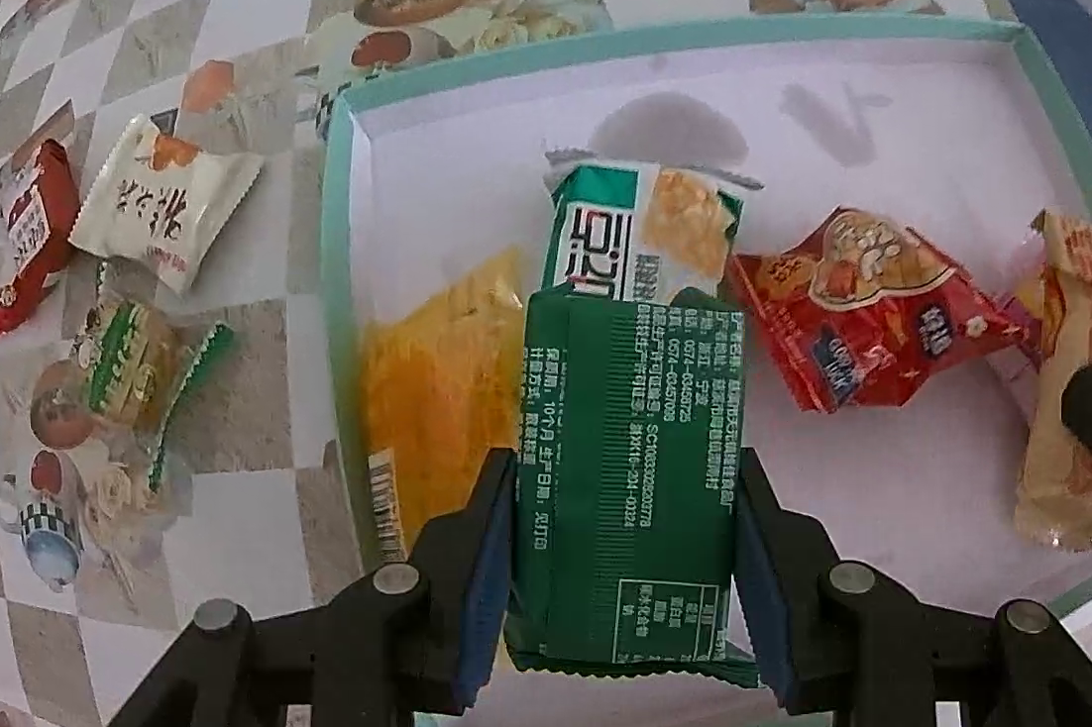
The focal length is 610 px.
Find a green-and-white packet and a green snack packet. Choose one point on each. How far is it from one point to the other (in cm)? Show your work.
Green-and-white packet: at (647, 222), depth ≈ 17.5 cm
Green snack packet: at (634, 471), depth ≈ 10.4 cm
Offset across the image ≈ 5.4 cm
Depth offset = 17.5 - 10.4 = 7.1 cm
Total distance = sqrt(offset across the image^2 + depth offset^2) = sqrt(5.4^2 + 7.1^2) = 8.9 cm
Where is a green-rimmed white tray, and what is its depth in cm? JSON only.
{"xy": [817, 35], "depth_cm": 20.9}
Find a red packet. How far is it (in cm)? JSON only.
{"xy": [867, 311], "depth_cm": 15.7}
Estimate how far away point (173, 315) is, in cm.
19.3
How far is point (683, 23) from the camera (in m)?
0.20
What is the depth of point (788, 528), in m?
0.09
